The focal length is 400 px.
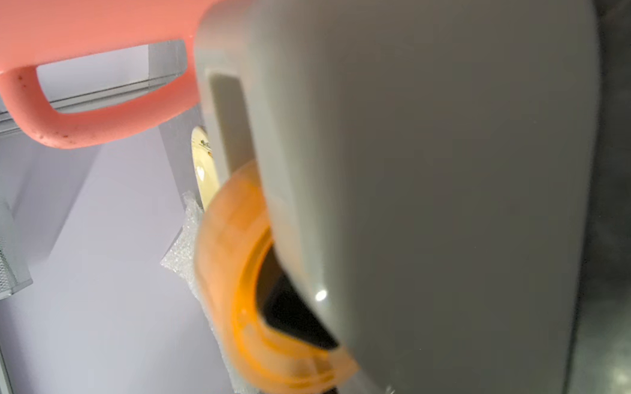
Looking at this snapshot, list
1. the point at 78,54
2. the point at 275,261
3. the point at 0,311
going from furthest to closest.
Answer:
1. the point at 0,311
2. the point at 78,54
3. the point at 275,261

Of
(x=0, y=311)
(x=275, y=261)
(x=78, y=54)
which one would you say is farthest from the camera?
(x=0, y=311)

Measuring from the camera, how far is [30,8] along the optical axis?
139 mm

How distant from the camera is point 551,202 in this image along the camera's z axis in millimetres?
64

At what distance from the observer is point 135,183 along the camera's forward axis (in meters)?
0.795

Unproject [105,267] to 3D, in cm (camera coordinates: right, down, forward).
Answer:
(-40.6, 12.5, 77.0)

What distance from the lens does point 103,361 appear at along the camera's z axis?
761 mm

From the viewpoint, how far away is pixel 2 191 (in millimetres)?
678

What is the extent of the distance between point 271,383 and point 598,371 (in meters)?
0.060

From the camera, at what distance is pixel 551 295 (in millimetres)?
72

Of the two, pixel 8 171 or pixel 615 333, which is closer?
pixel 615 333

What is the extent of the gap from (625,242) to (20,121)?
0.685ft

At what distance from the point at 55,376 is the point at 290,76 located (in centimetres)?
89.1

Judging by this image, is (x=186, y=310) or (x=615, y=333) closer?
(x=615, y=333)

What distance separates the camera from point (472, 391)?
7.3 cm

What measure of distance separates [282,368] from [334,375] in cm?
1.1

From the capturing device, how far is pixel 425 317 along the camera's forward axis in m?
0.063

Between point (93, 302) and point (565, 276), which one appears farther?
point (93, 302)

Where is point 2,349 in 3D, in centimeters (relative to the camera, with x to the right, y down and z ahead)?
(-55.8, 25.1, 70.8)

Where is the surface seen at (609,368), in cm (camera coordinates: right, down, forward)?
(5.2, 2.8, 7.7)

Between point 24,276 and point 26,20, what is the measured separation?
26.70 inches

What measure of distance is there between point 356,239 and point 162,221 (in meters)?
0.819

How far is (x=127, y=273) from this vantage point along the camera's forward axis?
78.2 centimetres
